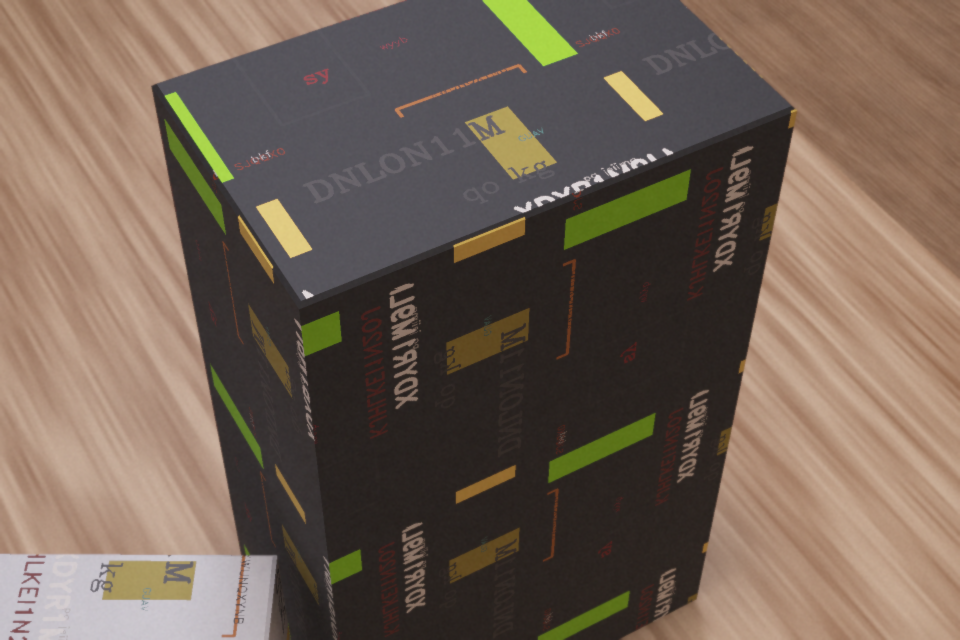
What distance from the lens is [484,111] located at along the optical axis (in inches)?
10.94

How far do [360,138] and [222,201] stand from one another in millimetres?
26

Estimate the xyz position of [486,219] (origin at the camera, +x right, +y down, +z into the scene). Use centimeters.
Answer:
(0.1, -1.7, 26.0)

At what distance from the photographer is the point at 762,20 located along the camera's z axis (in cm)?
204.3

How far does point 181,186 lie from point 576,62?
77mm

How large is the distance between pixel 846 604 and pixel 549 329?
0.158 m

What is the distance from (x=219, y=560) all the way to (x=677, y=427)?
10.0 centimetres

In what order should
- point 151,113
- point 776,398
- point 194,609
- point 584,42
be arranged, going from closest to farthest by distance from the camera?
1. point 584,42
2. point 194,609
3. point 776,398
4. point 151,113

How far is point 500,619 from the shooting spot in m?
0.353

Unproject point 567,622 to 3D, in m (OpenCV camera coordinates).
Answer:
(0.021, 0.072, 0.372)

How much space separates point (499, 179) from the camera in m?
0.266

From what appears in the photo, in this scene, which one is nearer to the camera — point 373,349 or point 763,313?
point 373,349

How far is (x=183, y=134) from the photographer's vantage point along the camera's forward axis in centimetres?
27.4

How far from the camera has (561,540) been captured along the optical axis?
1.125ft

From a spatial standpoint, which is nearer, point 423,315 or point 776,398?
point 423,315

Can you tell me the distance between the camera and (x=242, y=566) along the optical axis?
0.321 m

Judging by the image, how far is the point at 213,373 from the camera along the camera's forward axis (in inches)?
13.20
